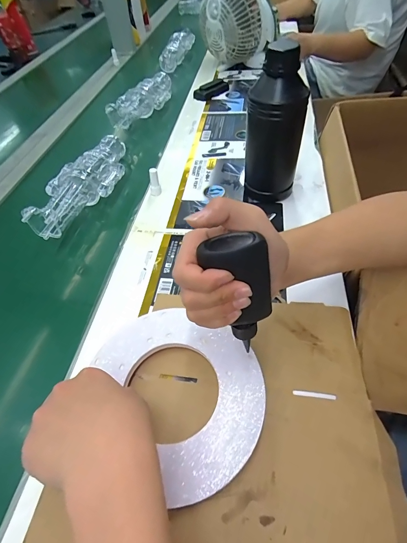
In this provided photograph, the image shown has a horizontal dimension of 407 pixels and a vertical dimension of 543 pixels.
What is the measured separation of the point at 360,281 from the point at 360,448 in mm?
188

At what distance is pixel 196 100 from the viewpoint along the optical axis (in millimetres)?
797

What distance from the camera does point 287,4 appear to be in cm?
114.7

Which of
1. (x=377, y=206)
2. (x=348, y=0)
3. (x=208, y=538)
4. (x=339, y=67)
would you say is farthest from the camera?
(x=339, y=67)

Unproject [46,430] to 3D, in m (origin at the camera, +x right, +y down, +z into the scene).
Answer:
(-0.112, 0.113, 0.209)

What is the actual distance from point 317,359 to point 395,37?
1277mm

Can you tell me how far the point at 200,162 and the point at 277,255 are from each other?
430mm

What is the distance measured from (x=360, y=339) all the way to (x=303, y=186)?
294 millimetres

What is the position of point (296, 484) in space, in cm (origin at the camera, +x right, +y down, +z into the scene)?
(8.6, 19.8, 27.4)

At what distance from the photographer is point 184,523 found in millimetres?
260

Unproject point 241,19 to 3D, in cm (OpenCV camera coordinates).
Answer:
(9.9, -66.6, 77.8)

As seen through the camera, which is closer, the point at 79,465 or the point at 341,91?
the point at 79,465

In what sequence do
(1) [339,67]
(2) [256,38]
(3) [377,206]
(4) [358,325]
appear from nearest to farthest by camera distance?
(3) [377,206]
(4) [358,325]
(2) [256,38]
(1) [339,67]

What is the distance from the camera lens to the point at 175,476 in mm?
266

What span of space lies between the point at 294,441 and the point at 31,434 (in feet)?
0.781

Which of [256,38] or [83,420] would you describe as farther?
[256,38]

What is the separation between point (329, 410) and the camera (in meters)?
0.311

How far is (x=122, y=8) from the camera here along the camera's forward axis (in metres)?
1.059

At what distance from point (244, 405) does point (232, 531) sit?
102 mm

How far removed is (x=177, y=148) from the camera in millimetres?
743

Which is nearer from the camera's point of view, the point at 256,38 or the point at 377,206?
the point at 377,206

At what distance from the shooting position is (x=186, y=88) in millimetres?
1037

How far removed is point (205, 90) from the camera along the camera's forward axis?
2.580ft
